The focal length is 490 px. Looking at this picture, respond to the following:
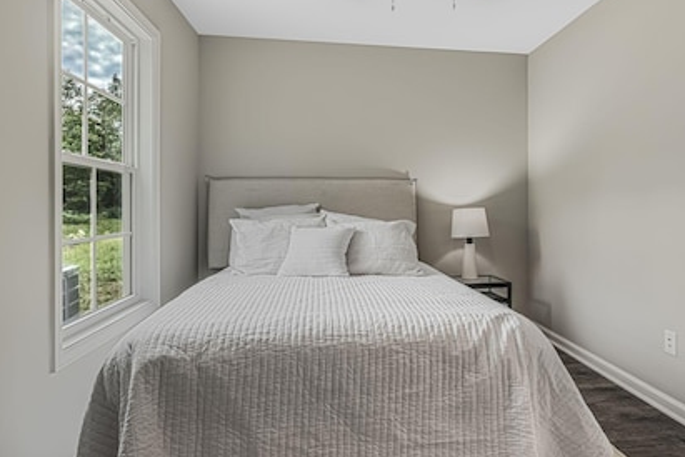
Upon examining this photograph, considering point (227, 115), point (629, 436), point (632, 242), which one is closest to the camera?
point (629, 436)

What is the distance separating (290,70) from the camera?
382 centimetres

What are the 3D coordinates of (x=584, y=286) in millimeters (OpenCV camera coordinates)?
(1656, 389, 3192)

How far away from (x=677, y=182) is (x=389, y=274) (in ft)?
5.25

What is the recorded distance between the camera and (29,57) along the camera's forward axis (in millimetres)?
1752

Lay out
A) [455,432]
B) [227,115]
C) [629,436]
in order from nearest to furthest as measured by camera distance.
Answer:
[455,432] → [629,436] → [227,115]

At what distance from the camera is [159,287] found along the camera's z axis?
3.07 meters

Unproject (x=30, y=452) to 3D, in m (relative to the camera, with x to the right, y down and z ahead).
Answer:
(-1.06, 0.77, 1.85)

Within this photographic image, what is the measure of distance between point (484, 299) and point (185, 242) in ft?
7.70

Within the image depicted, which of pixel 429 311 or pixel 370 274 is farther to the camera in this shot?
pixel 370 274

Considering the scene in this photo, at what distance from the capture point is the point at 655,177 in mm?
2426

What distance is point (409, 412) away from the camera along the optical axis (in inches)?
62.5

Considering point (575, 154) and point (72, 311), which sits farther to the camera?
point (575, 154)

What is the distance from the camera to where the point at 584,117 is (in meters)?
3.10

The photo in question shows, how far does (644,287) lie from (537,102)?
1.83m

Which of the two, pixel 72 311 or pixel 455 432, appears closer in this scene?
pixel 455 432

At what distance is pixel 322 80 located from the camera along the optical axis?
151 inches

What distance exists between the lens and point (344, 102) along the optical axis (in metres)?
3.85

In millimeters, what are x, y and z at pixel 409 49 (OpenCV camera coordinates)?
(558, -1474, 3876)

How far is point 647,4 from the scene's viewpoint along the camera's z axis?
7.99ft

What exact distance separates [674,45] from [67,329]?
3134mm

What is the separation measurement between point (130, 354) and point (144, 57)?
2.01m

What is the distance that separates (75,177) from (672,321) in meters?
2.98
